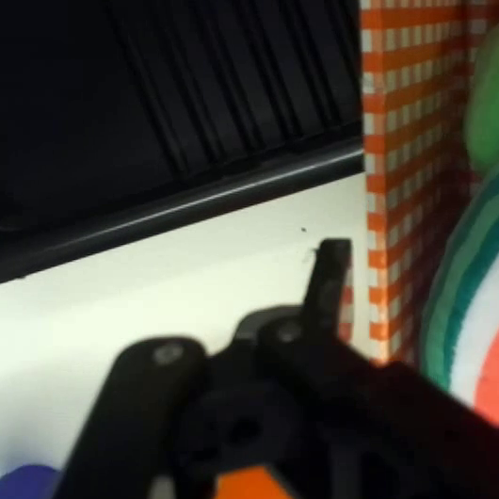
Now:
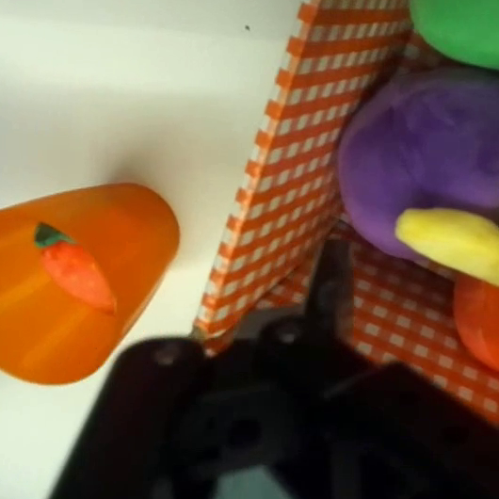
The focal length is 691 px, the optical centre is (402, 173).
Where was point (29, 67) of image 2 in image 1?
[107, 350]
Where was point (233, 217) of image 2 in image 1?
hidden
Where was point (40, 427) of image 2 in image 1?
out of view
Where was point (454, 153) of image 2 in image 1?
out of view
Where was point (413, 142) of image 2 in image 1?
out of view
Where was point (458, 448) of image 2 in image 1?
on the gripper
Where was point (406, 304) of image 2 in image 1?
out of view
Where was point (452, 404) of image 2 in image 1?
on the gripper
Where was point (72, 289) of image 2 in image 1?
out of view
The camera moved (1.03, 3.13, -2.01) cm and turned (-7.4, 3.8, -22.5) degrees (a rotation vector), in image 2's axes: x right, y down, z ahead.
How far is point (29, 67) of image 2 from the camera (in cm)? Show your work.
Match in image 1: (107, 350)
Lens distortion: small
Without the rotation = (107, 350) rotated by (7.4, -3.8, 22.5) degrees = (27, 127)
Disparity in y = 127 - 67 = 60 px
Pixels from centre = 127 - 173 = -46 px
Depth = (focal length * move down - pixels from centre * move ahead) / disparity = (691 * 3.13 - (-46) * (-2.01)) / 60 = (2162.83 - 92.46) / 60 = 2070.37 / 60 = 34.5 cm
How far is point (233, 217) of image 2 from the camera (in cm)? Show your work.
Match in image 1: hidden, so can't triangulate
Depth by eye ≈ 23.1 cm
